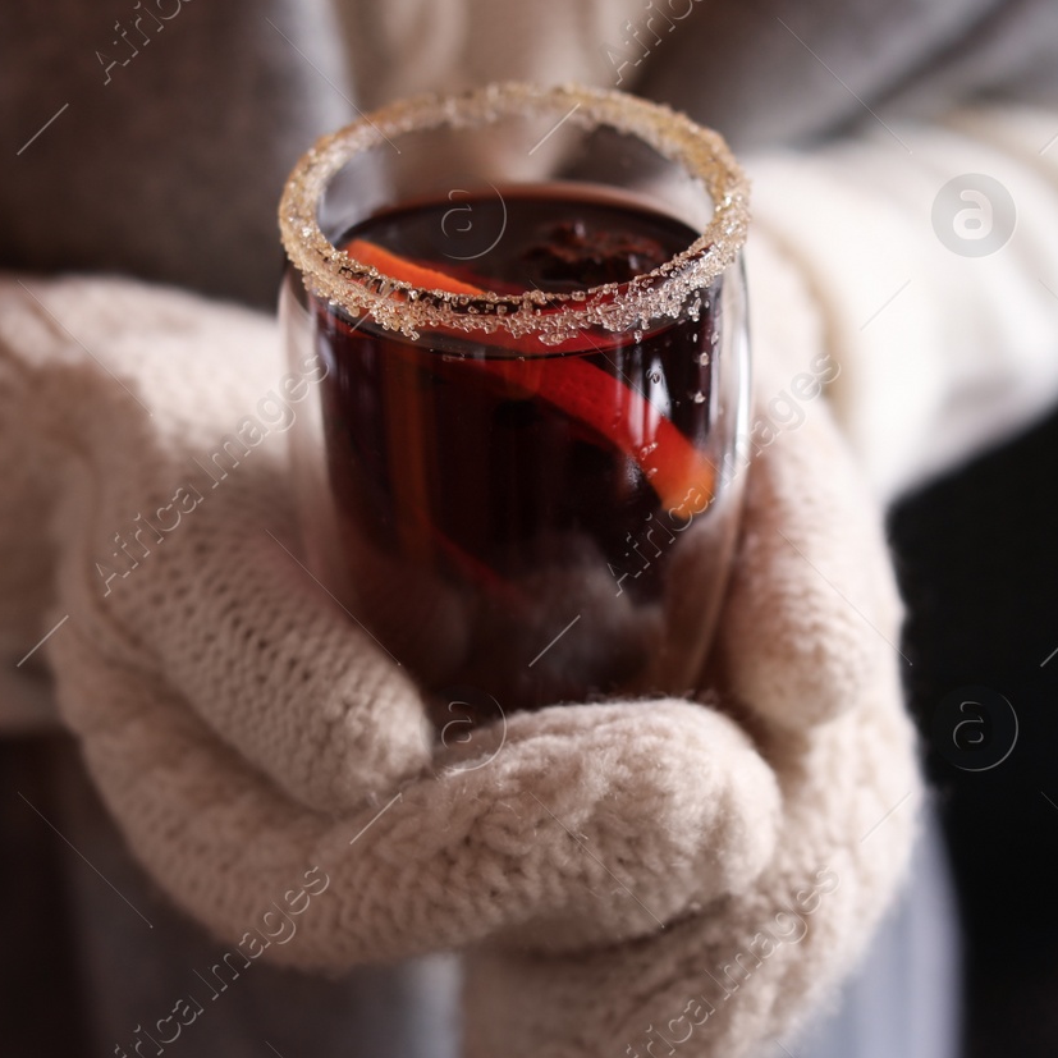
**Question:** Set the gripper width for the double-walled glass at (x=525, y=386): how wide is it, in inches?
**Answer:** about 3.1 in

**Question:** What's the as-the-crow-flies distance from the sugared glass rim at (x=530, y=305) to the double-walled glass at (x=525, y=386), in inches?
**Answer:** about 0.6 in

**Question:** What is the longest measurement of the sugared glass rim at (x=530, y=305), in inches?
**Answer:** about 3.1 in

